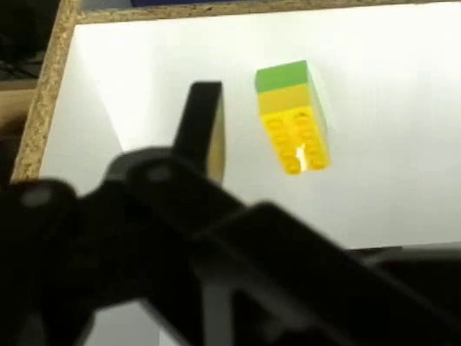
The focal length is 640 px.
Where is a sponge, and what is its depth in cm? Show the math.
Location: (295, 118)
Edge pixels: (278, 65), (302, 172)
Span in pixels = √((302 − 278)² + (172 − 65)²) = 110 px
Real span ≈ 6.6 cm
Distance = focal length × real span ÷ span in pixels = 640 × 6.6 ÷ 110 = 38.4 cm
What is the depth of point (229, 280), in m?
0.094
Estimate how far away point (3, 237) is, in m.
0.093
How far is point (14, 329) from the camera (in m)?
0.077
